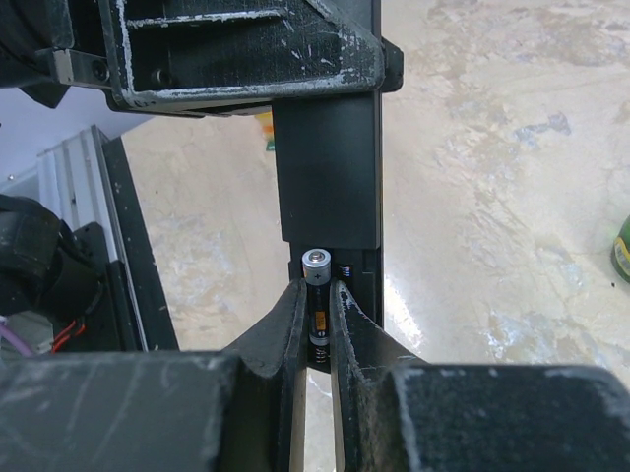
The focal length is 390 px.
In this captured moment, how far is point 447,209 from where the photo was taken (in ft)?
1.259

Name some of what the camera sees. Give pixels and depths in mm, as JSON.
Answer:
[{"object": "small spring", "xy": [345, 271], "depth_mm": 139}]

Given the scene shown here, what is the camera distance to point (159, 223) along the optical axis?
0.463m

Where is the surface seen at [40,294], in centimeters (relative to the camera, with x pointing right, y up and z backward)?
(-25.3, -4.7, -34.4)

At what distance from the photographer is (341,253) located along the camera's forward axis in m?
0.137

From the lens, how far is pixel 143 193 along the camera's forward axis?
49.5 centimetres

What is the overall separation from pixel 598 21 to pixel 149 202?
0.593 meters

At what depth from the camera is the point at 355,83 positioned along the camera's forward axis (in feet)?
0.366

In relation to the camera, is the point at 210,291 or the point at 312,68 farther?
the point at 210,291

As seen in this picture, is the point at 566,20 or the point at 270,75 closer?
the point at 270,75

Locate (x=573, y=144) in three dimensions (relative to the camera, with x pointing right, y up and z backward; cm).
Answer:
(25.4, 9.9, -38.8)

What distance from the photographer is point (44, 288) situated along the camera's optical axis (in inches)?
13.82

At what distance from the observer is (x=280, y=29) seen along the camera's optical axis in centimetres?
11.5

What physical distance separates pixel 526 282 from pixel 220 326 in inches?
11.13

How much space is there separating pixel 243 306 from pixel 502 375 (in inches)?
14.41

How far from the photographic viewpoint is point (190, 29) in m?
0.120

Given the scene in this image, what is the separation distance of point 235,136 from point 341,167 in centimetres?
41.2

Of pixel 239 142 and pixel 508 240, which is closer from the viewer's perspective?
pixel 508 240
